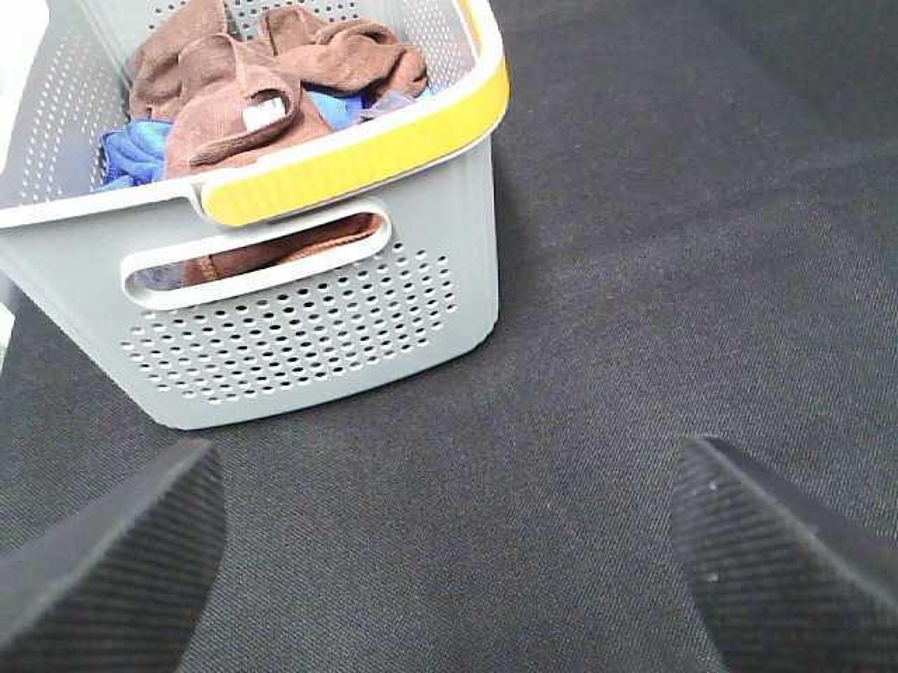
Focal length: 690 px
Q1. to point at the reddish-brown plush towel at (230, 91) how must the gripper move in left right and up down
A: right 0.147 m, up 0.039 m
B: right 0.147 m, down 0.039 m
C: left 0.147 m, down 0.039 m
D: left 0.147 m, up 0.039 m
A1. D

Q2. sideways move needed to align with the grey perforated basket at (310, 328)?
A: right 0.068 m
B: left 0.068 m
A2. B

